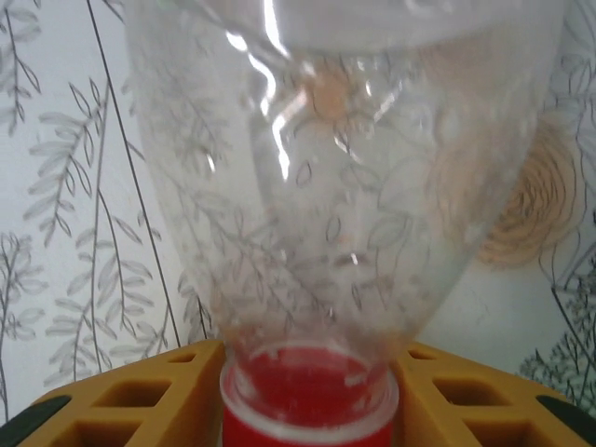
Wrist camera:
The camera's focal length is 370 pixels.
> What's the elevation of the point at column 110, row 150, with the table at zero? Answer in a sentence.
Relative to the table, the height of the point at column 110, row 150 is 0 cm.
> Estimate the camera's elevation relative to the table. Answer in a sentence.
The camera is 9 cm above the table.
